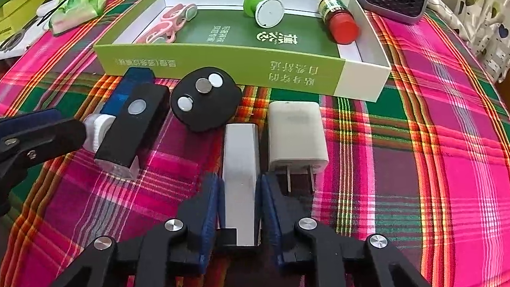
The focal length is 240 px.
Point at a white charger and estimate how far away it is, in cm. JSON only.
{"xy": [295, 136], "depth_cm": 12.5}
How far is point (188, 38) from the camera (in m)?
0.22
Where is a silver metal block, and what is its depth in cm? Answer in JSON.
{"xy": [242, 169], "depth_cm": 12.4}
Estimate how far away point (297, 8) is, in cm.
25.3
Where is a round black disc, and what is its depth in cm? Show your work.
Position in the image: (205, 102)
Edges: (181, 122), (230, 76)
Size in the image = sqrt((230 - 181)**2 + (122 - 76)**2) = 67 px
Physical size ~ 4.5 cm
Depth = focal length * physical size / size in the image = 240 * 4.5 / 67 = 16.1 cm
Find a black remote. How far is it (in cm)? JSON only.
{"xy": [135, 128], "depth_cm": 13.2}
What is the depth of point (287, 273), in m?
0.07
